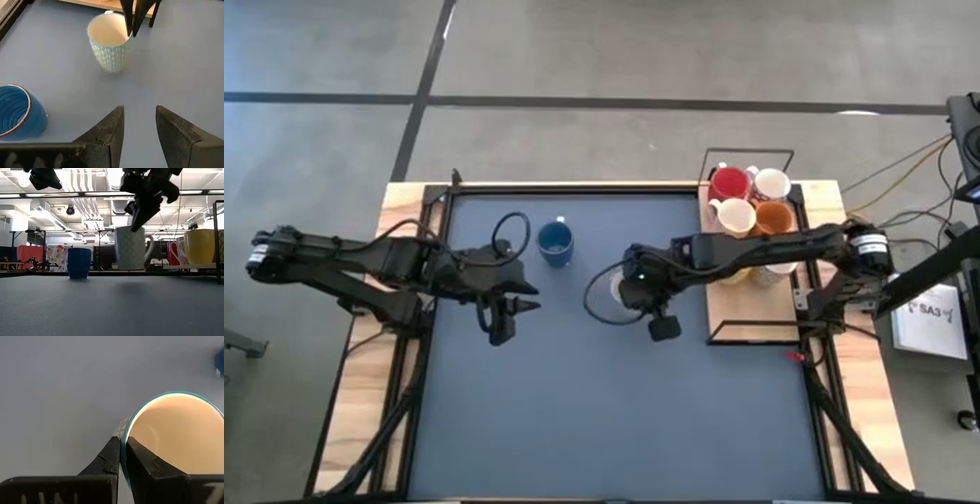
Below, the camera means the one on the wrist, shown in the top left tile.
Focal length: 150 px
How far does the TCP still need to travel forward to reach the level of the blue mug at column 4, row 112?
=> approx. 14 centimeters
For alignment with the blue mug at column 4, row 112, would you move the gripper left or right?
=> left
